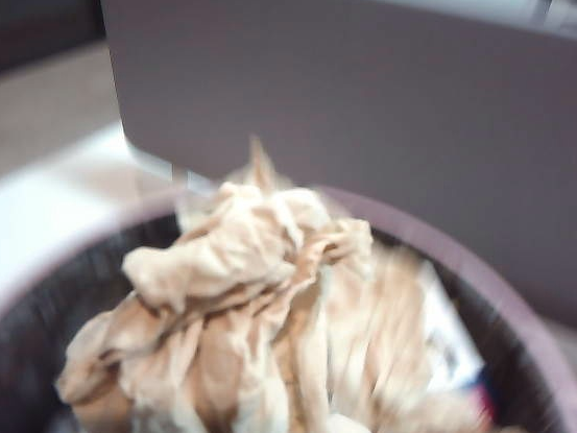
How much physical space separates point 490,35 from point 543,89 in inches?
2.41

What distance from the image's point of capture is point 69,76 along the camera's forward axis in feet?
9.118

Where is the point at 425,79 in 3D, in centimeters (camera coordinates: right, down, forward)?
(12.6, -12.6, 44.0)

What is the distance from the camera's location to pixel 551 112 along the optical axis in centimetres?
40.0

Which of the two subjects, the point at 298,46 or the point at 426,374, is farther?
the point at 298,46

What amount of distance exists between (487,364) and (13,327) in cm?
21.2

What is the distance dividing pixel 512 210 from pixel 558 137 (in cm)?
8.6

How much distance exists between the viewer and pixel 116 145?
2.687 ft

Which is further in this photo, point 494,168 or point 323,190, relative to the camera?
point 323,190

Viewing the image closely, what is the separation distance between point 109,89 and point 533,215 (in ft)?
8.689

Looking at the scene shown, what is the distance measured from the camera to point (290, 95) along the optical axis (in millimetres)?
529

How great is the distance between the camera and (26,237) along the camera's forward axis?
622mm

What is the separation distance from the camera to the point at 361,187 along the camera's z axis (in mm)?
548

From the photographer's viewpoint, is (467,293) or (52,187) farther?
(52,187)

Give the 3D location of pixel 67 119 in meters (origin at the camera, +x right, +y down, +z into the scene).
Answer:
(-1.104, -0.485, 2.361)

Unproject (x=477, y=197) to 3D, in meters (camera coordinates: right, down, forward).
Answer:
(0.189, -0.019, 0.479)

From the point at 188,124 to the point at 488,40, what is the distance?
390 millimetres

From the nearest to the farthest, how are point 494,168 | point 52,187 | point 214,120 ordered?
point 494,168
point 214,120
point 52,187

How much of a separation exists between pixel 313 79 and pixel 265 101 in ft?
0.242

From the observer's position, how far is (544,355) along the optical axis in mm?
204

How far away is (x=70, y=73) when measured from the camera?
282.3cm

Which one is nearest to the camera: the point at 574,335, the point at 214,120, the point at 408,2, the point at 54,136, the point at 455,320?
the point at 455,320

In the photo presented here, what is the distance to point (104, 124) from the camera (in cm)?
234.5
